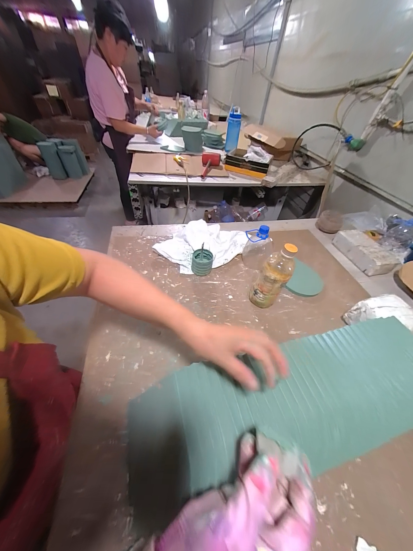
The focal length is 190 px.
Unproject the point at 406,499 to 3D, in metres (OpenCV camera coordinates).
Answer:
(0.328, 0.368, 0.311)

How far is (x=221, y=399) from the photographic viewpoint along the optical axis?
0.288 metres

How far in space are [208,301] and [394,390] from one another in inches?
15.92

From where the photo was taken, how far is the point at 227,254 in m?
0.666

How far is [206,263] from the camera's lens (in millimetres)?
570

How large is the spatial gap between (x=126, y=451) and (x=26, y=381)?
228 millimetres

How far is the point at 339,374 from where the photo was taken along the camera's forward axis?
12.96 inches

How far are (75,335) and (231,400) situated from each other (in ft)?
4.830

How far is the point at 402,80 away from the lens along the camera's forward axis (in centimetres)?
88.3

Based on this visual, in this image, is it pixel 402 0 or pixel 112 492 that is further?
pixel 402 0

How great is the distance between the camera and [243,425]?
0.877ft

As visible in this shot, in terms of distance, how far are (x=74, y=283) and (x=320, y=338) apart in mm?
434

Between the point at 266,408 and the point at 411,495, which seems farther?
the point at 411,495

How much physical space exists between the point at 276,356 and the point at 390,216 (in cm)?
104.8

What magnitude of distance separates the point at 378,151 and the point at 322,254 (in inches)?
31.81

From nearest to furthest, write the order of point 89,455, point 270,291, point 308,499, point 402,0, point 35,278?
1. point 308,499
2. point 35,278
3. point 89,455
4. point 270,291
5. point 402,0

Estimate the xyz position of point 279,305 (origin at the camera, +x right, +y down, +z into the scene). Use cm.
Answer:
(21.5, 8.7, 55.9)

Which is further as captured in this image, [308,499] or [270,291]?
[270,291]

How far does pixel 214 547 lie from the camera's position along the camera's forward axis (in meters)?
0.138

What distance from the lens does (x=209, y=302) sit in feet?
1.798

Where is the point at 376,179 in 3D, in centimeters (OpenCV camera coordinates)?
(93.2, -52.5, 104.1)

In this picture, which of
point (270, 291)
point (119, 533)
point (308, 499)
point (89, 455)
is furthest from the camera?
point (270, 291)

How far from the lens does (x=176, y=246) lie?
0.675 metres
